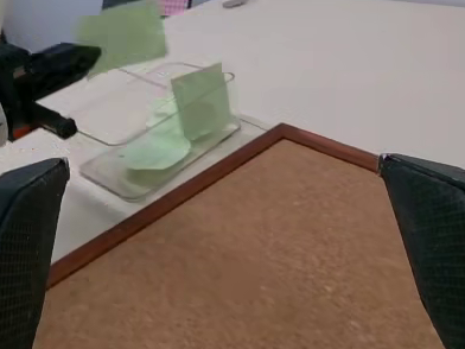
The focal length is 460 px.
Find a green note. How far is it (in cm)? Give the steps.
Location: (129, 35)
Opposite edges: (91, 45), (163, 24)
Size in pixels = sqrt((163 - 91)^2 + (45 - 24)^2) = 75 px
True size: about 5.8 cm
Depth = focal length * true size / size in pixels = 460 * 5.8 / 75 = 35.6 cm
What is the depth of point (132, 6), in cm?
35.1
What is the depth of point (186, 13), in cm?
83.7
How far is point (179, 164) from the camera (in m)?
0.40
